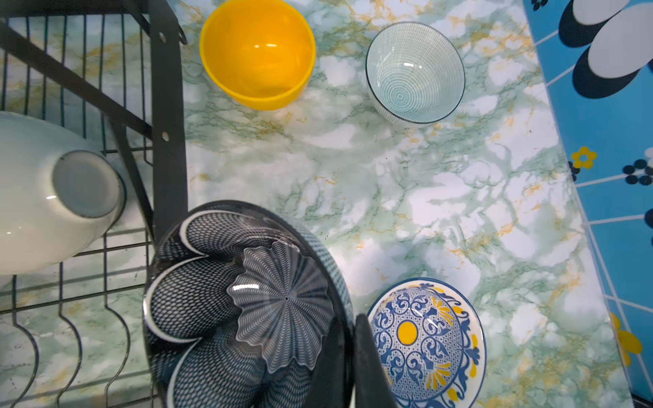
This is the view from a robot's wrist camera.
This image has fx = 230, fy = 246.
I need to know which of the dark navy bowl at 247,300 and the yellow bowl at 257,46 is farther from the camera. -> The yellow bowl.
